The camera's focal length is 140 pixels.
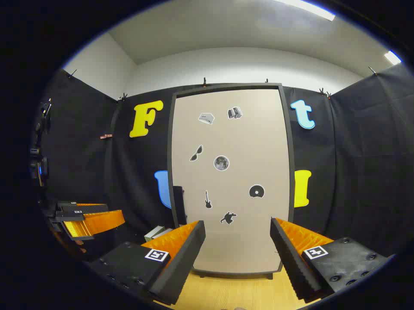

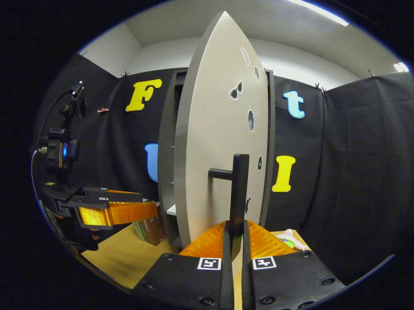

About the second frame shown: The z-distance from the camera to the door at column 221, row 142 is 15.2 cm.
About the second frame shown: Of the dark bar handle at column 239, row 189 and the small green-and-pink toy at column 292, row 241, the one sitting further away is the small green-and-pink toy.
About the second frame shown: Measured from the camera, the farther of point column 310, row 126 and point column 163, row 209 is point column 310, row 126.
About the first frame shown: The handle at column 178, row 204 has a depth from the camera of 41.1 cm.
